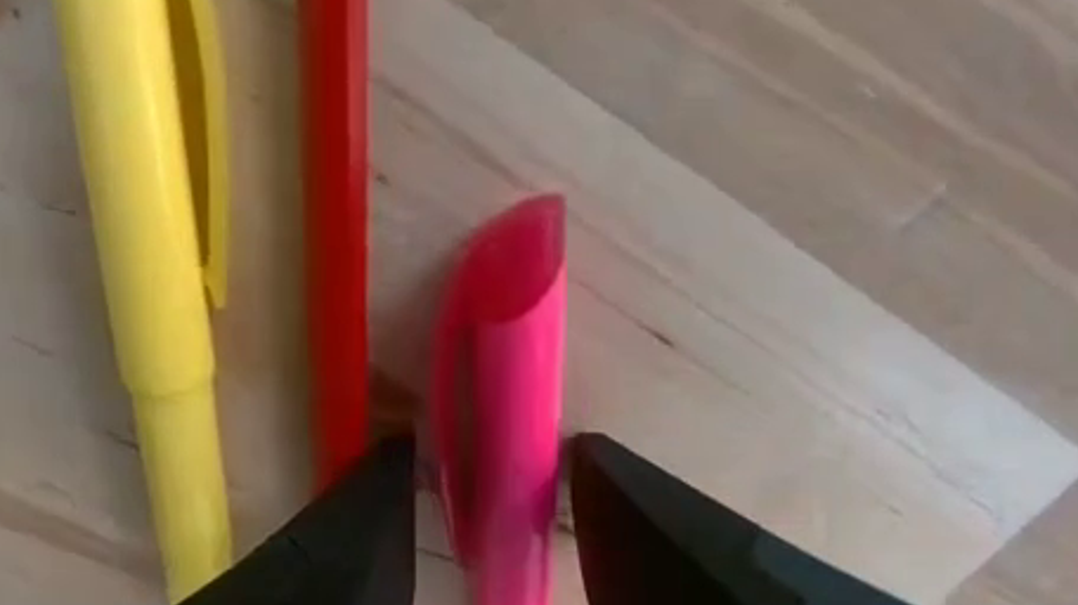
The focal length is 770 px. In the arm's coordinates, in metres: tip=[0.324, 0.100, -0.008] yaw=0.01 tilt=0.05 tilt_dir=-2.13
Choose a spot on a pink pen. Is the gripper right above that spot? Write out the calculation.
Pink pen: pixel (497, 367)
Where the gripper would land: (503, 464)
Offset right in the image ≈ -0.003 m
Offset up in the image ≈ 0.020 m
Image right, in the arm's axes = (cos(yaw), sin(yaw)) = (cos(0.01), sin(0.01)) = (1.000, 0.010)
Image up, in the arm's axes = (-sin(yaw), cos(yaw)) = (-0.010, 1.000)
Move = offset right × image right + offset up × image up = -0.003 × (1.000, 0.010) + 0.020 × (-0.010, 1.000) = (-0.003, 0.020) m
New position = tip + move = (0.324, 0.100) + (-0.003, 0.020) = (0.321, 0.120) m
Length of the move = √((-0.003)² + 0.020²) = 0.02022 m
Lined up (within 0.02 m)? 0.02022 ≥ 0.02, so no
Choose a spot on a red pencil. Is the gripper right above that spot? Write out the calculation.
Red pencil: pixel (339, 164)
Where the gripper would land: (503, 464)
Offset right in the image ≈ -0.022 m
Offset up in the image ≈ 0.043 m
Image right, in the arm's axes = (cos(yaw), sin(yaw)) = (cos(0.01), sin(0.01)) = (1.000, 0.010)
Image up, in the arm's axes = (-sin(yaw), cos(yaw)) = (-0.010, 1.000)
Move = offset right × image right + offset up × image up = -0.022 × (1.000, 0.010) + 0.043 × (-0.010, 1.000) = (-0.022, 0.043) m
New position = tip + move = (0.324, 0.100) + (-0.022, 0.043) = (0.302, 0.143) m
Length of the move = √((-0.022)² + 0.043²) = 0.048 m
Lined up (within 0.02 m)? 0.048 ≥ 0.02, so no
